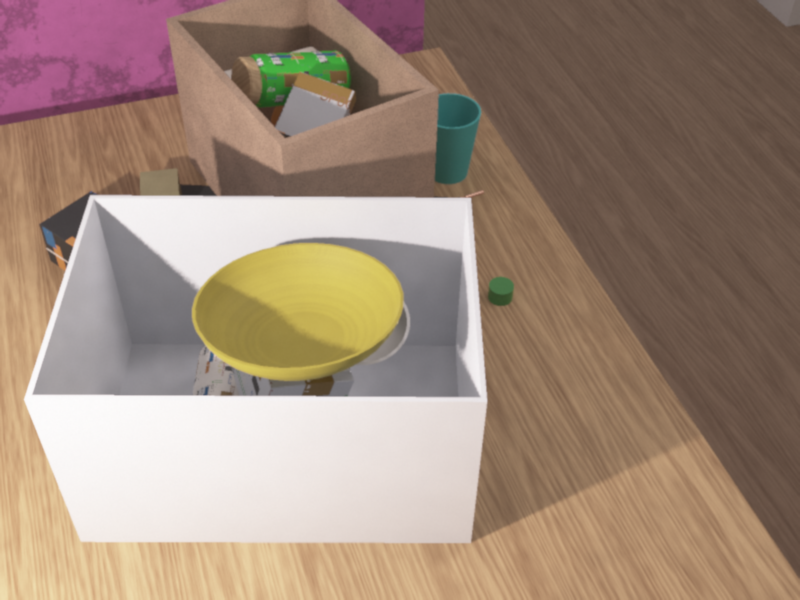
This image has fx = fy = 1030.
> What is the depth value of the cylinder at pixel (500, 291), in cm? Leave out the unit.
122
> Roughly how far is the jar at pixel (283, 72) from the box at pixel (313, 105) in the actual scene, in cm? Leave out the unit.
6
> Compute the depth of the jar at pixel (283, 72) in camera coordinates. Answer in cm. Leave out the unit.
123
